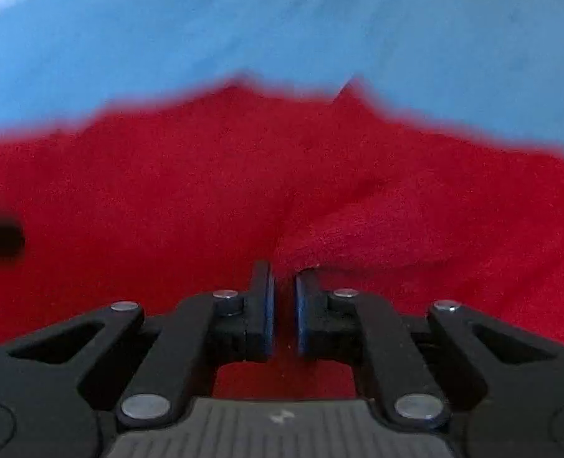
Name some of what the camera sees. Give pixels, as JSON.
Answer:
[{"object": "red garment", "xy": [368, 215]}]

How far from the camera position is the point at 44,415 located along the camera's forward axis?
0.181 feet

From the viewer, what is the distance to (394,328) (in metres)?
0.085

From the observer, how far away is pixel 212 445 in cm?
5.6

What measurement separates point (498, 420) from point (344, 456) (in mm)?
22

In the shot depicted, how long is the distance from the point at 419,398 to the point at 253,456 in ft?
0.083

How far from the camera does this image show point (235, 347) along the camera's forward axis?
93 mm

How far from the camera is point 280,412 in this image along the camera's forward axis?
0.063 metres

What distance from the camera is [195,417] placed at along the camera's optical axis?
0.198ft

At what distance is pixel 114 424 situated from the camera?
0.060m

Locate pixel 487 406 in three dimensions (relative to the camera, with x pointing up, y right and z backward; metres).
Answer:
(-0.026, 0.029, -0.059)

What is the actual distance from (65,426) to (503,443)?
0.188ft

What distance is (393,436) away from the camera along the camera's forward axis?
2.23 inches

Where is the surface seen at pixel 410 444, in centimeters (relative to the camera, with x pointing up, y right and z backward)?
(-2.9, 1.7, -5.5)
